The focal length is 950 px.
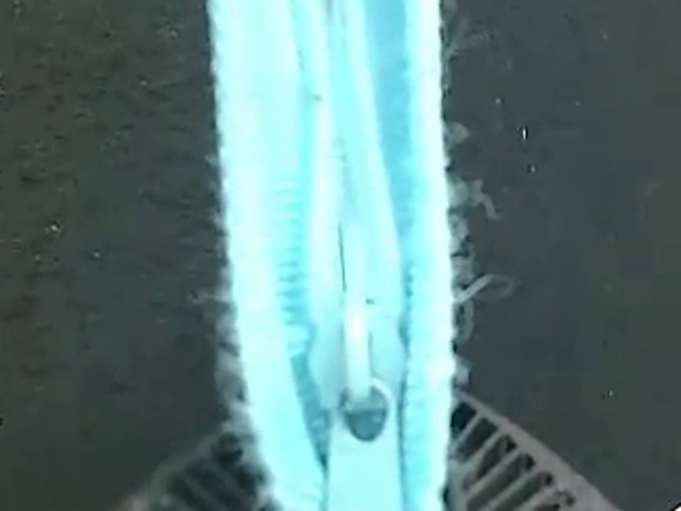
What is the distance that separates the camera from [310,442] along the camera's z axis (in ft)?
0.373

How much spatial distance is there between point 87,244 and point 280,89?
0.607ft

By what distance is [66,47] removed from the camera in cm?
30.3

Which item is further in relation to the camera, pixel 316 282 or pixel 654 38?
pixel 654 38

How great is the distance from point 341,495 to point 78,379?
7.26 inches

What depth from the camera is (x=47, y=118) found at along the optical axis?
0.296m

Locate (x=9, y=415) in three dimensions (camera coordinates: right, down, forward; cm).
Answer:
(-9.0, 4.4, 27.2)

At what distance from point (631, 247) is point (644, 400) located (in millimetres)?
56

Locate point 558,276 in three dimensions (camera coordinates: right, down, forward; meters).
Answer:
(0.077, 0.007, 0.331)

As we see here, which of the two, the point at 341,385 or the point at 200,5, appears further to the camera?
the point at 200,5

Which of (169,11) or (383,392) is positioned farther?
(169,11)

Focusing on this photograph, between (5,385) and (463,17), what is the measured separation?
196 millimetres

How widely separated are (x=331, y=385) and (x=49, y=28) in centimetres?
22.3

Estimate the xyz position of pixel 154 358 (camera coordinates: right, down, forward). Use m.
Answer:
(-0.054, 0.030, 0.286)

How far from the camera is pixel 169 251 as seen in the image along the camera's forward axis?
0.970 ft

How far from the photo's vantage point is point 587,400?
0.322 meters

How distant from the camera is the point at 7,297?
0.917ft

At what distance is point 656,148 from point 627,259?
0.159 ft

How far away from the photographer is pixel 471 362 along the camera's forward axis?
314 millimetres

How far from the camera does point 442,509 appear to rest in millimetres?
110

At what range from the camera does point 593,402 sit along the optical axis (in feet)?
1.057
